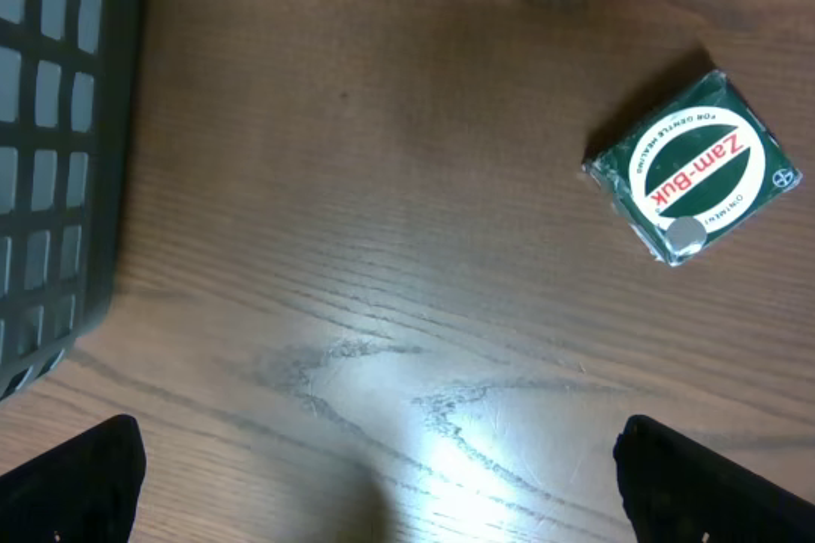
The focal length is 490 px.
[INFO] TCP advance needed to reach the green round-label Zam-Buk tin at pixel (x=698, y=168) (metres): 0.143
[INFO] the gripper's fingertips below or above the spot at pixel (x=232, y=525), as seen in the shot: above
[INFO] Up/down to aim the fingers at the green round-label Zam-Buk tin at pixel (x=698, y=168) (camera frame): up
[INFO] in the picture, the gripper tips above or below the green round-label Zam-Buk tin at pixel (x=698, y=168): below
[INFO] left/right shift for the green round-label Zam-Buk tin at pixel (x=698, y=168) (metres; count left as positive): -0.143
